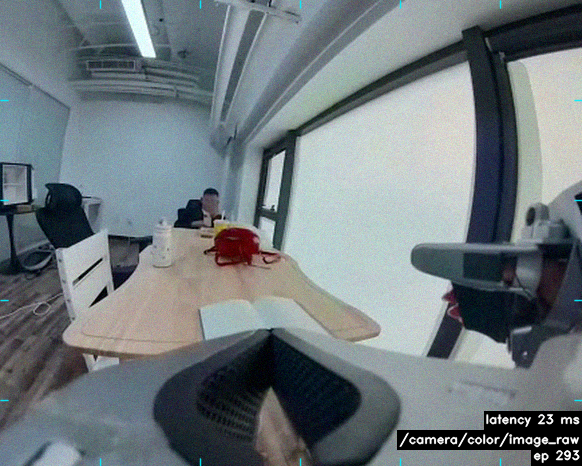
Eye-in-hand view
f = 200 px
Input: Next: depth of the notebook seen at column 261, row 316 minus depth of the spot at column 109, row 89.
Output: Roughly -1.57 metres
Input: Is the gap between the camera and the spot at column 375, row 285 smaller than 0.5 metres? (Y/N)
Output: N
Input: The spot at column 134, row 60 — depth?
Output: Roughly 1.89 metres
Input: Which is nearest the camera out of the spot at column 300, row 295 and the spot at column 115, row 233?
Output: The spot at column 300, row 295
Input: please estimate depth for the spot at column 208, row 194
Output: Roughly 2.01 metres
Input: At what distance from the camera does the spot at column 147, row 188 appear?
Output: Roughly 2.95 metres
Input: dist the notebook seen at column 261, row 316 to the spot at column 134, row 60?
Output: Roughly 3.85 metres
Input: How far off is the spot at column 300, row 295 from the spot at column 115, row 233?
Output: Roughly 3.81 metres
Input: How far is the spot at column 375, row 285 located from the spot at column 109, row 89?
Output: Roughly 4.44 metres
